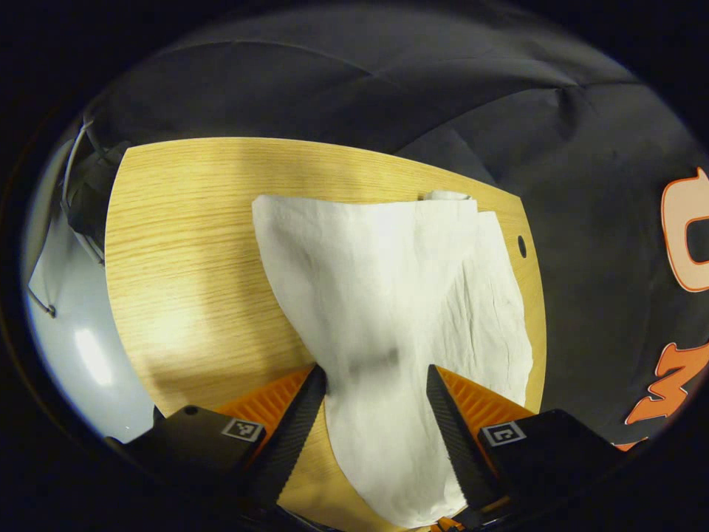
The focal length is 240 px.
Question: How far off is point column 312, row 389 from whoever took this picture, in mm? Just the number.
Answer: 114

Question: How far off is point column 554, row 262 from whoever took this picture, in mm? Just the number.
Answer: 512

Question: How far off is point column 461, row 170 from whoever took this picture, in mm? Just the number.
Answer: 579

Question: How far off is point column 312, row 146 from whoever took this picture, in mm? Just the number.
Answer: 176

